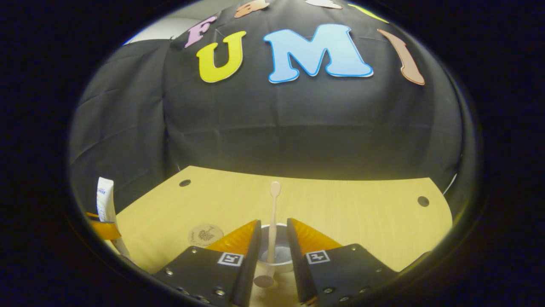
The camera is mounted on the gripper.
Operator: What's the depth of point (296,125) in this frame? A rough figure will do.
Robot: ~44 centimetres
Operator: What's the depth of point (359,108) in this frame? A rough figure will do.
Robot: ~33 centimetres
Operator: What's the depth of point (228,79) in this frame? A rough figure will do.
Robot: ~49 centimetres
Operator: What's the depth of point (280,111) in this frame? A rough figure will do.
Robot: ~45 centimetres
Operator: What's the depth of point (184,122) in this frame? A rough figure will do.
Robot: ~67 centimetres
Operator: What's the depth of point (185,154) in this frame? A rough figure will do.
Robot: ~77 centimetres
